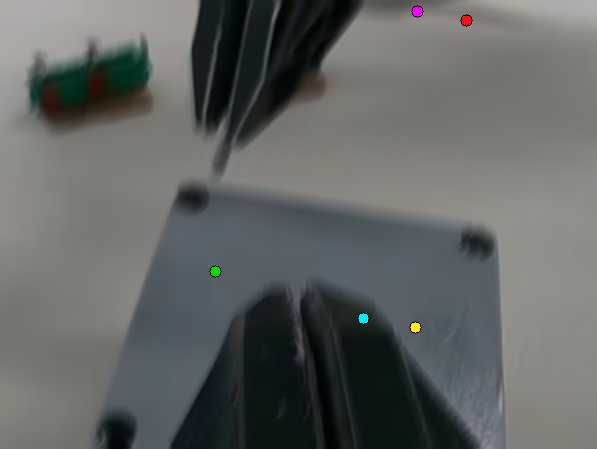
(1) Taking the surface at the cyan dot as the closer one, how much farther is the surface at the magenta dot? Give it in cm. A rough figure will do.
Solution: 26
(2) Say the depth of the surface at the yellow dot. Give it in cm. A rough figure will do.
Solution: 15
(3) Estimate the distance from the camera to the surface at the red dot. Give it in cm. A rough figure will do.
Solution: 34
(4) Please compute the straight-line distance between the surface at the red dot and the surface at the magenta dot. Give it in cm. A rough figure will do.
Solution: 2
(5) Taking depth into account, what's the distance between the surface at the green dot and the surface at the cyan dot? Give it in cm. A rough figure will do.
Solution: 8
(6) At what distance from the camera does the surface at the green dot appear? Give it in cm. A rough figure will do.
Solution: 15
